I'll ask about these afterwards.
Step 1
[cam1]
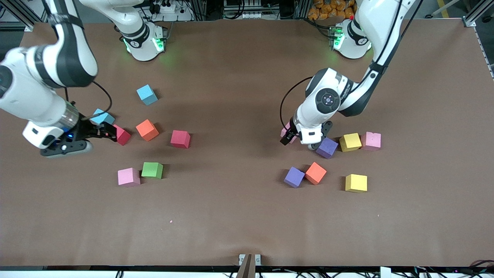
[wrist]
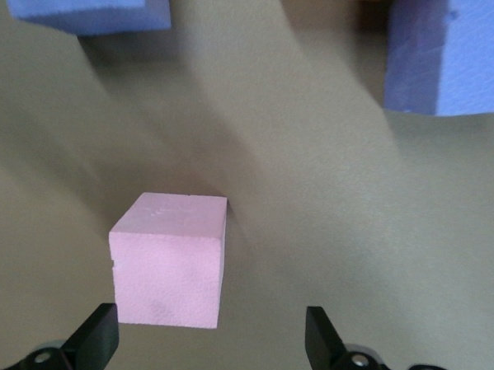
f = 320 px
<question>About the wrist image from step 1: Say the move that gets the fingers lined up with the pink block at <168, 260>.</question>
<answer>0.024 meters to the left, 0.030 meters up</answer>
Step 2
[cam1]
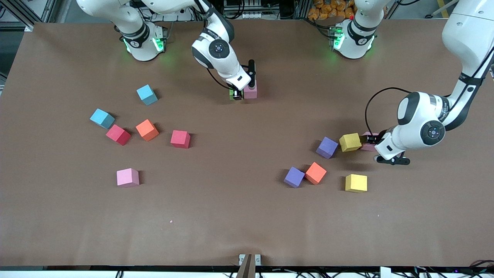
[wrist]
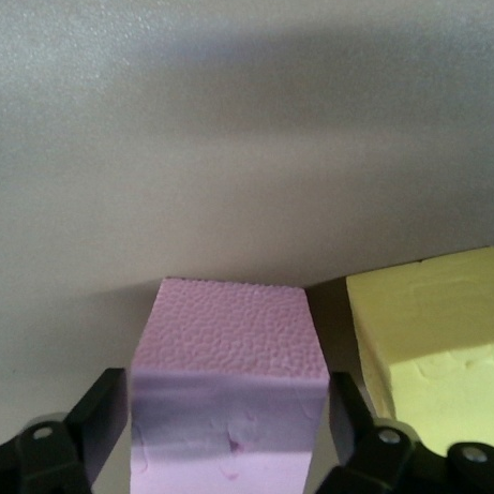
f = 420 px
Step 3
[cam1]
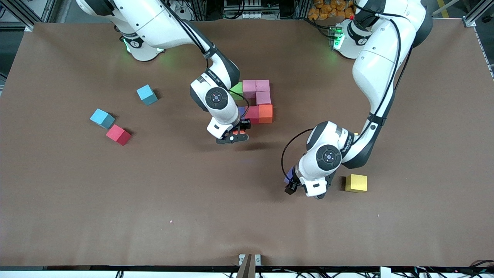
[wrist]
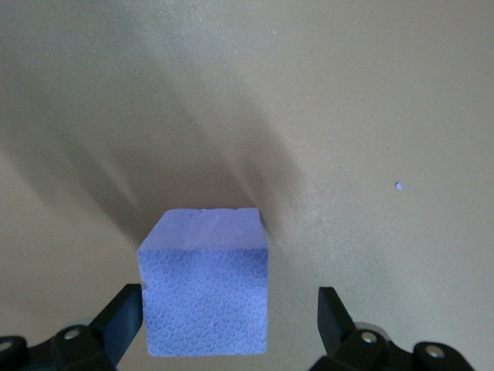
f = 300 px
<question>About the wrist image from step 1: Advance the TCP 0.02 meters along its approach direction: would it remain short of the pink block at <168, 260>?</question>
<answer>no</answer>
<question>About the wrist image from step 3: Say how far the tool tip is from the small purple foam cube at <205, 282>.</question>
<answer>approximately 0.034 meters</answer>
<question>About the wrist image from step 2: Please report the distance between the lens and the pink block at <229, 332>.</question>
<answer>approximately 0.145 meters</answer>
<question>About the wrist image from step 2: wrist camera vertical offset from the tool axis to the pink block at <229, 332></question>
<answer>0.032 meters up</answer>
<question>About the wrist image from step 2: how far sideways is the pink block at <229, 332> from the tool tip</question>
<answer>0.002 meters to the right</answer>
